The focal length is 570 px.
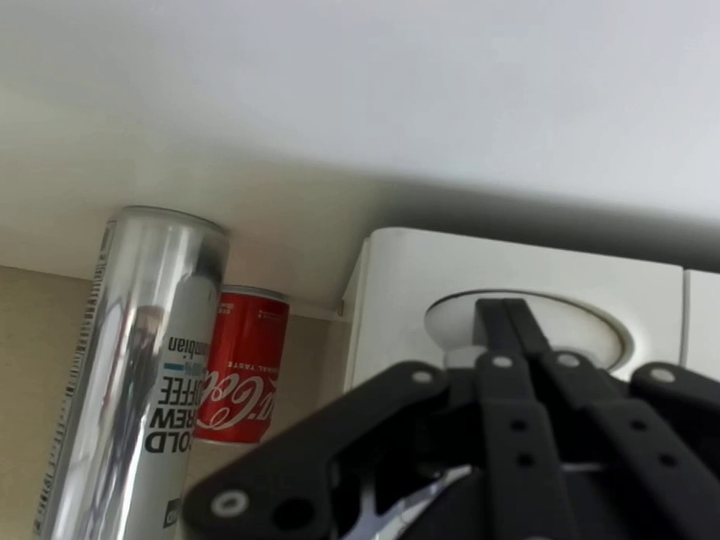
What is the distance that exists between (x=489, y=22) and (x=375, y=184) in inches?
3.61

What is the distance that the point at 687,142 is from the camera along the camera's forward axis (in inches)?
5.17

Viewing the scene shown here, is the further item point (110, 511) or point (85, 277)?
point (85, 277)

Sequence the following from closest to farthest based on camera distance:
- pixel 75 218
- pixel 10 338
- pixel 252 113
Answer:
pixel 252 113 → pixel 75 218 → pixel 10 338

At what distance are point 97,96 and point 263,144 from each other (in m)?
0.044

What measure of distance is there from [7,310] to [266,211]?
38.9 centimetres

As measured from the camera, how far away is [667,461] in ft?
0.284

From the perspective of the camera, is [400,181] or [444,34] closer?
[444,34]

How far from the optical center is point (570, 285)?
18.5 cm

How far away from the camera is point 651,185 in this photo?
0.158 metres

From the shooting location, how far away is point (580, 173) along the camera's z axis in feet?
0.516

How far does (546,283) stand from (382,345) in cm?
5.8

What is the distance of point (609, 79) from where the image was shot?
112 mm

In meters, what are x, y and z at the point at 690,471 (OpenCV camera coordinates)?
(0.049, 0.030, 0.082)

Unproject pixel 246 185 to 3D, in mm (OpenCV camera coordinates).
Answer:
(-41, -31, 211)

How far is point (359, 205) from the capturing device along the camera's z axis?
0.217 metres

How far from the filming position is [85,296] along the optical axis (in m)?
0.527

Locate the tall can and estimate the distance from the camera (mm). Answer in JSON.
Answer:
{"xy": [134, 377], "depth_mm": 246}
